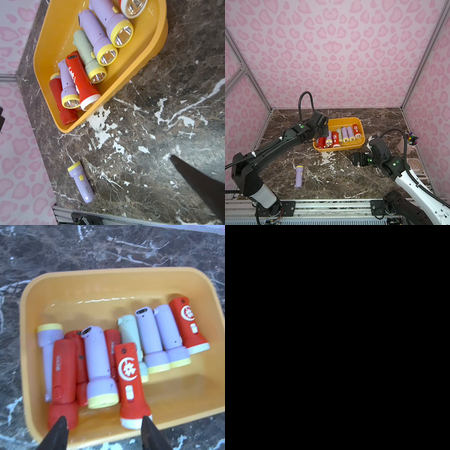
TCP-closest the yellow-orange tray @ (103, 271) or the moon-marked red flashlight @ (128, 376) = the moon-marked red flashlight
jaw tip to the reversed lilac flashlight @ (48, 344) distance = 19.0 cm
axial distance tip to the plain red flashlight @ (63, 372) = 11.5 cm
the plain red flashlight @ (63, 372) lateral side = left
